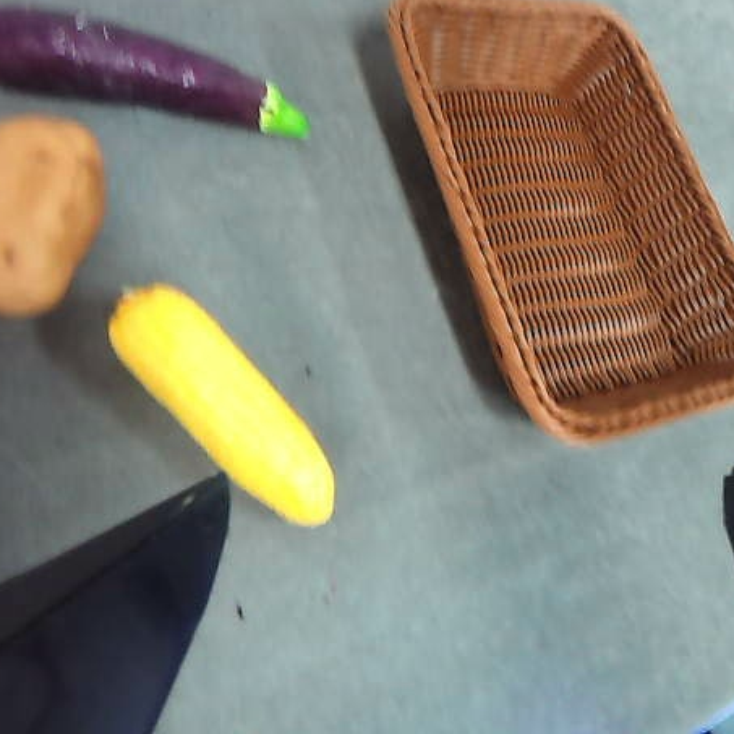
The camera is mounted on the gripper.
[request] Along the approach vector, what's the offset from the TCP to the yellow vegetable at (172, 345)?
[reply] 193 millimetres.
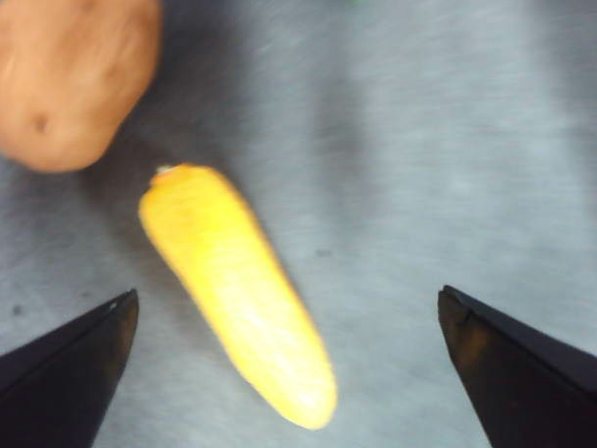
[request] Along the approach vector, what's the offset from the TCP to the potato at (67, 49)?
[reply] 67 millimetres.
